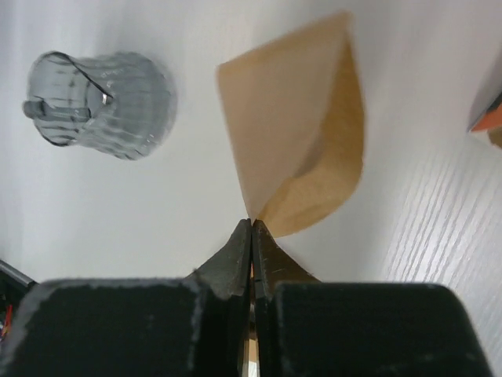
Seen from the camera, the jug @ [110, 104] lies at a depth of 24.7 centimetres.
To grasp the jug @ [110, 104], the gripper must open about 8.4 centimetres.
